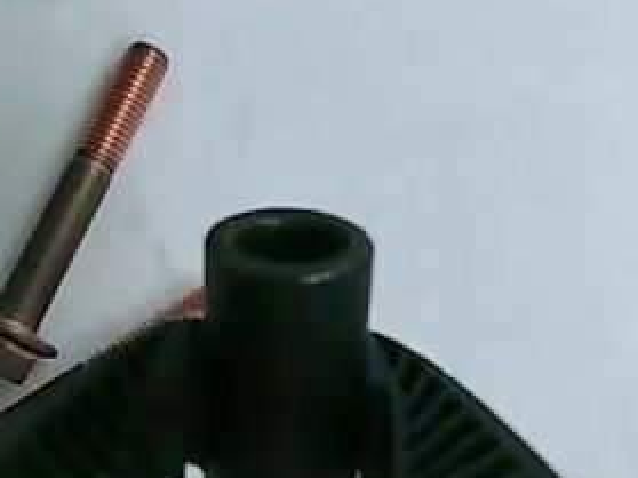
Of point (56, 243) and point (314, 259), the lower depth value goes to point (314, 259).
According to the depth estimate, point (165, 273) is 21.6 centimeters from the camera.
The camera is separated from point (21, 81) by 22.0 centimeters.
